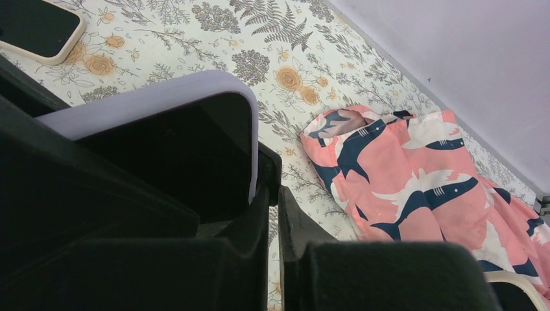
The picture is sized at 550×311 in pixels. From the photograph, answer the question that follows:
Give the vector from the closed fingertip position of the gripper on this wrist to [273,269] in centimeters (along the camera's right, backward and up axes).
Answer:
(-0.1, 4.2, -2.5)

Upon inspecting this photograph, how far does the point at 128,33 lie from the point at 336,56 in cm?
31.6

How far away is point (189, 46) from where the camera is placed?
0.39m

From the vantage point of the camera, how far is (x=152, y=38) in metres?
0.38

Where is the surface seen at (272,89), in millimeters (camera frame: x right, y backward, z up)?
(-8, -414, 103)

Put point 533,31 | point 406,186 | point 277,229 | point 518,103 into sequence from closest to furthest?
point 277,229, point 406,186, point 533,31, point 518,103

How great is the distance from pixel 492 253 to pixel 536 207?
317 millimetres

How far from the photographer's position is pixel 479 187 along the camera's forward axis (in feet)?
1.20

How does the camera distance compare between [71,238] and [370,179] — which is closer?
[71,238]

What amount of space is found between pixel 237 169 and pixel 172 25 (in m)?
0.36

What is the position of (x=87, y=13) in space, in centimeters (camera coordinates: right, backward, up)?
(-24.5, -35.7, 18.6)

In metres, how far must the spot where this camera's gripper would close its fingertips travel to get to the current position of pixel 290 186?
0.23

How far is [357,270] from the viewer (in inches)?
1.26

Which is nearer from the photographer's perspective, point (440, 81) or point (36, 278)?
point (36, 278)

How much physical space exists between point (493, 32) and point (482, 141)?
0.23m

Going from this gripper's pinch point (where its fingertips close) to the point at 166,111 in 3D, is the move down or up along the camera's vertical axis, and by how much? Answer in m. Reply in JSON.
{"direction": "up", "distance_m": 0.030}

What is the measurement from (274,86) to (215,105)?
0.35m

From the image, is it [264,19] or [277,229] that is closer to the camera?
[277,229]

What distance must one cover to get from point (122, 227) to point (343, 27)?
520mm

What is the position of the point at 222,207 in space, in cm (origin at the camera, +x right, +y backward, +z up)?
(-2.4, -12.3, -2.1)

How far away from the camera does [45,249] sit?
0.201 feet

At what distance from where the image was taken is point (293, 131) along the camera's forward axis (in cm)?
40.5

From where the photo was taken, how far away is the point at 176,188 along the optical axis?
96mm

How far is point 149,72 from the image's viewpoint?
0.36m

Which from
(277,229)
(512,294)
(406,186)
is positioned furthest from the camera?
(406,186)

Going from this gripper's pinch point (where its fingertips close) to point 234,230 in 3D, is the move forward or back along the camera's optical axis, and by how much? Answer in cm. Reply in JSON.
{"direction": "back", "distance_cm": 6.2}

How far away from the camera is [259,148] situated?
0.456 feet
